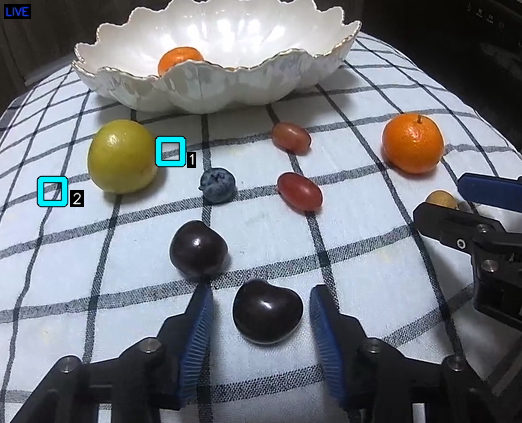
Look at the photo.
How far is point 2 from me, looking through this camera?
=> about 17.9 centimetres
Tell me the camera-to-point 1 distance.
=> about 20.3 centimetres
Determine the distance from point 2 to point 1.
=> about 10.1 centimetres
